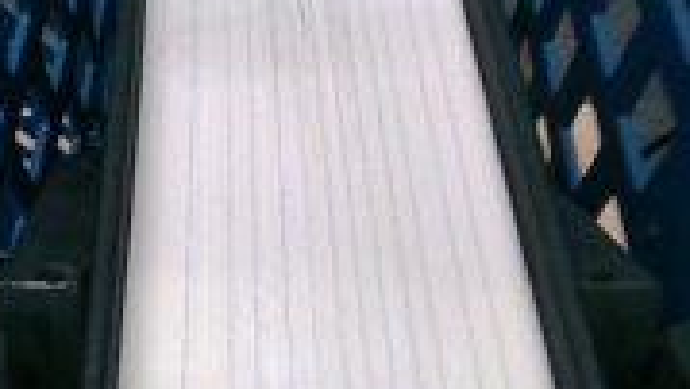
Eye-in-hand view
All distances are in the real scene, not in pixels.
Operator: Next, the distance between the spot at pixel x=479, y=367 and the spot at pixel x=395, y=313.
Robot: Approximately 0.8 centimetres
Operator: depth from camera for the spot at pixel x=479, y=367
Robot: Approximately 7.2 centimetres
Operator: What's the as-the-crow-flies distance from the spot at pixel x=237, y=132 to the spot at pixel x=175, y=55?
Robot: Approximately 1.2 centimetres
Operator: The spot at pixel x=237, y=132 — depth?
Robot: Approximately 8.3 centimetres
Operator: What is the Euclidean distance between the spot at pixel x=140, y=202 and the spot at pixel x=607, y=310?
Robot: Approximately 4.4 centimetres
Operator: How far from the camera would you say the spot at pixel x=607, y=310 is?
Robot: Approximately 8.0 centimetres
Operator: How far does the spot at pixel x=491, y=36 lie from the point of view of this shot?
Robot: Approximately 9.1 centimetres
